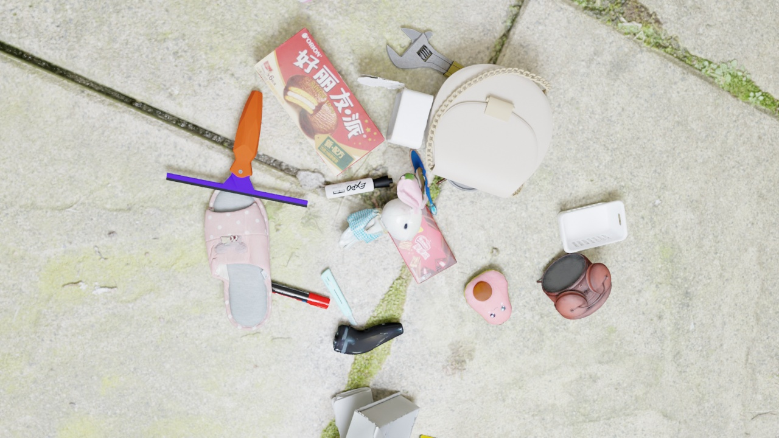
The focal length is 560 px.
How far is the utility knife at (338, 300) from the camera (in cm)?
108.2
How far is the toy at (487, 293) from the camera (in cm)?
109.7
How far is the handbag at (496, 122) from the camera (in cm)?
97.4
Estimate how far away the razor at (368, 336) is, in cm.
108.3
